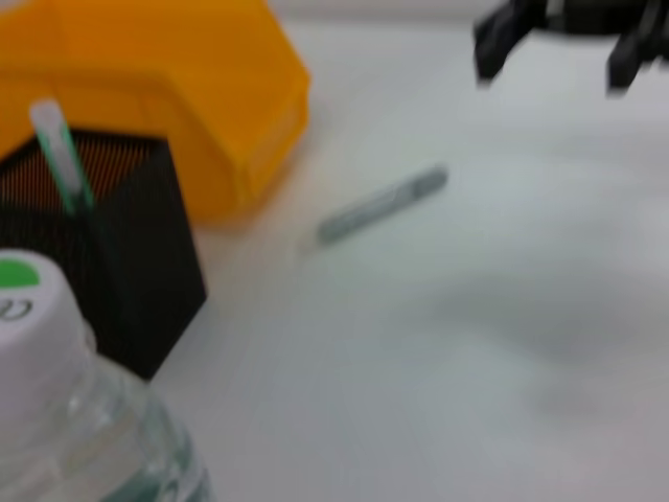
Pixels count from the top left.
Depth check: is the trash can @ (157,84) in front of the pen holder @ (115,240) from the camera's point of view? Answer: No
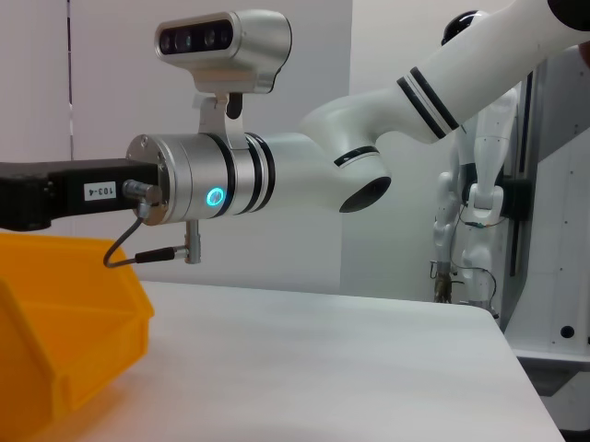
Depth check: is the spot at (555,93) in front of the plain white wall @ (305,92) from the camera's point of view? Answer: No
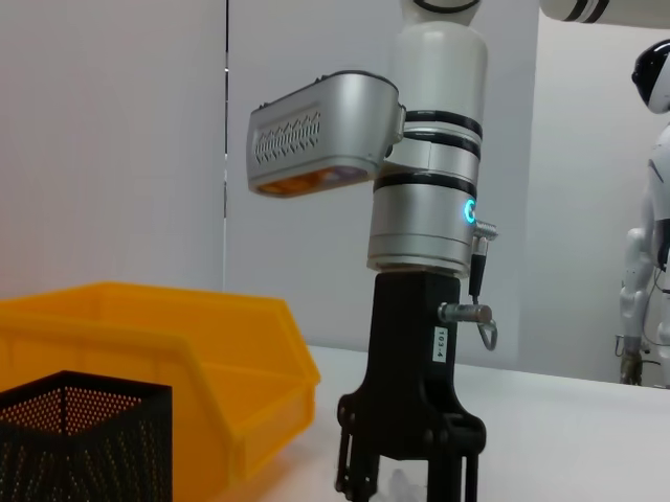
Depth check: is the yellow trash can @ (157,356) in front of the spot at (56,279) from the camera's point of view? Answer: Yes
